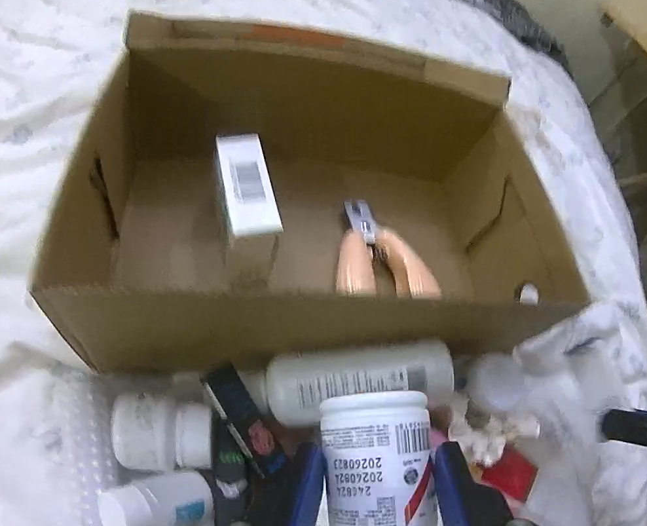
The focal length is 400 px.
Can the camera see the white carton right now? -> Yep
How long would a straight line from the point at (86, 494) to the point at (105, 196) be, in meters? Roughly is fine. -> 0.16 metres
